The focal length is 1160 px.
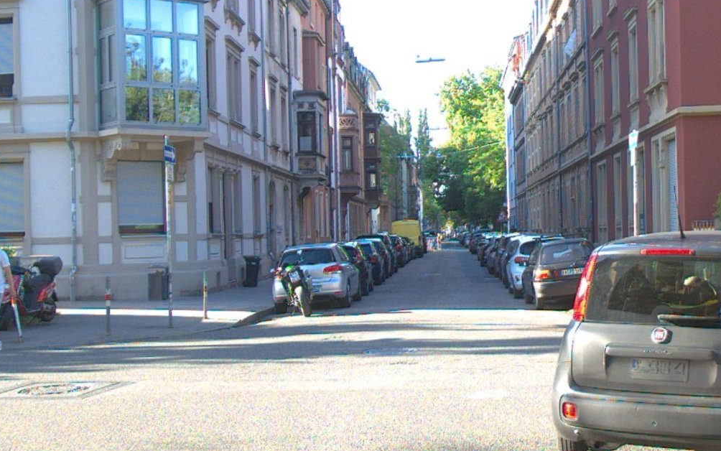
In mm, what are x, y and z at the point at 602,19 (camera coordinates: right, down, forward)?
(8479, -6934, 40123)

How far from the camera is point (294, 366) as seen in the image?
13.5m

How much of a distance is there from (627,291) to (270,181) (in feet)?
121

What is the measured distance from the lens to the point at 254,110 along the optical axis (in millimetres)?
41176

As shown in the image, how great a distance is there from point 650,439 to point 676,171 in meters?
22.2

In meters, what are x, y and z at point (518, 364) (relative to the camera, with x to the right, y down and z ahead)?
(1.78, 1.49, 12.97)

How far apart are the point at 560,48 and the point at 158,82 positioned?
29329 mm

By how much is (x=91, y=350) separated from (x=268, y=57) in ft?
90.1

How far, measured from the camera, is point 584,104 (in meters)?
45.3

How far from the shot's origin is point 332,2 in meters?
65.4

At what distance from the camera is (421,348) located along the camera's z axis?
1532cm

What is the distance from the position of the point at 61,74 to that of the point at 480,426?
22.7m

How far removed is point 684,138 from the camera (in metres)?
26.0

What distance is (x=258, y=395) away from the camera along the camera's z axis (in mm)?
11216

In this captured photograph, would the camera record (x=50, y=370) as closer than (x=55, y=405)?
No

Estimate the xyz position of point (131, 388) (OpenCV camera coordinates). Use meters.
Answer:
(-2.33, 1.58, 12.17)

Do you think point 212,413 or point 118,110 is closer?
point 212,413

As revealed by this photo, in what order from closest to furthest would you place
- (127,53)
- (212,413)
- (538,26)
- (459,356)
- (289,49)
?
(212,413) < (459,356) < (127,53) < (289,49) < (538,26)

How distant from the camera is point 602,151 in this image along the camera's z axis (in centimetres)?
3915

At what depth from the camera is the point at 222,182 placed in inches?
1354

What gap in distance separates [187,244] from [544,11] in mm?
34227

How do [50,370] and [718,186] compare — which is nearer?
[50,370]

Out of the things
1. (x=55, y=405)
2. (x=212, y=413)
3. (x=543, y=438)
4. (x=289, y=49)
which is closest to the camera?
(x=543, y=438)
